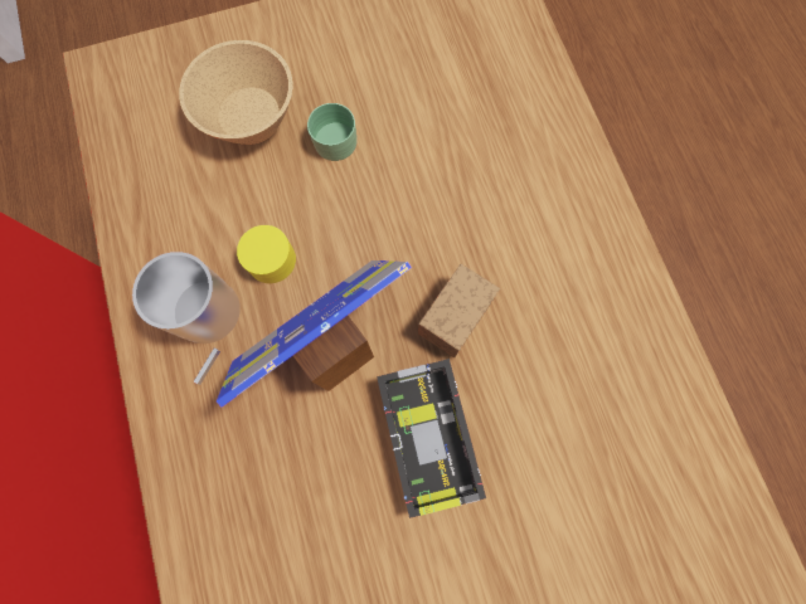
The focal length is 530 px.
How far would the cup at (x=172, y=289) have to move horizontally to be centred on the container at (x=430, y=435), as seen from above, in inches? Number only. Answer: 9.2
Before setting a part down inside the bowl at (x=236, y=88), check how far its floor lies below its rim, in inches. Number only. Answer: 1.6
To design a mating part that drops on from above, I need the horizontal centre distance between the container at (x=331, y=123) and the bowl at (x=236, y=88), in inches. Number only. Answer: 3.6
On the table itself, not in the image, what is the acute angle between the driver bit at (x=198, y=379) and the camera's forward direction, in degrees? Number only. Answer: 30
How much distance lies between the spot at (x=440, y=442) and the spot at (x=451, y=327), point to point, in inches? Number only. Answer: 4.0
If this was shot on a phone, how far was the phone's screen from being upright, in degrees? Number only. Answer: 76
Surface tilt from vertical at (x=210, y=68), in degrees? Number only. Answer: 24
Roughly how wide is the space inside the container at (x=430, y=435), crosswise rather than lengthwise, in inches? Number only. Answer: 2.1
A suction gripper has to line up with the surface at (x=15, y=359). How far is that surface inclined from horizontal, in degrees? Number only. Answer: 90
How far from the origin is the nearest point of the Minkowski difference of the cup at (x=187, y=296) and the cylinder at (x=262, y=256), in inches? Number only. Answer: 0.8
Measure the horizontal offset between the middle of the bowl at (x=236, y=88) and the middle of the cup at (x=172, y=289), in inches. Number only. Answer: 8.1
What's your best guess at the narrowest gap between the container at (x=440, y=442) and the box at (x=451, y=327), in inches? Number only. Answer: 0.3
